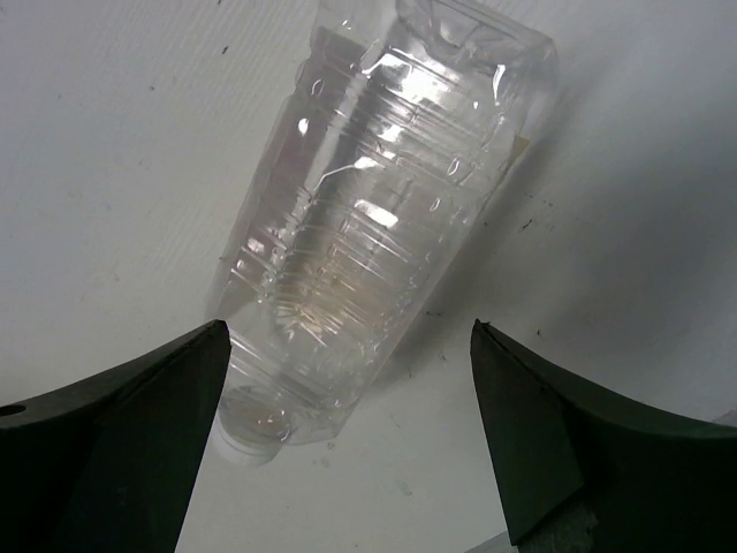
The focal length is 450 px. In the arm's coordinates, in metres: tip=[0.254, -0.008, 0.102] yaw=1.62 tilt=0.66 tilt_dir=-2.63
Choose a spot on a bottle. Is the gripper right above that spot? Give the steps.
Bottle: pixel (416, 104)
Spot straight below the gripper: (415, 265)
Gap right in the image ≈ -0.002 m
Gap up in the image ≈ 0.077 m
Image right, in the arm's axes = (cos(yaw), sin(yaw)) = (cos(1.62), sin(1.62)) = (-0.049, 0.999)
Image up, in the arm's axes = (-sin(yaw), cos(yaw)) = (-0.999, -0.049)
Move = gap right * image right + gap up * image up = -0.002 * (-0.049, 0.999) + 0.077 * (-0.999, -0.049) = (-0.077, -0.006) m
Target = tip + move = (0.254, -0.008) + (-0.077, -0.006) = (0.177, -0.014) m
Length of the move = sqrt((-0.077)^2 + (-0.006)^2) = 0.077 m
Lined up (within 0.02 m)? 0.077 >= 0.02, so no
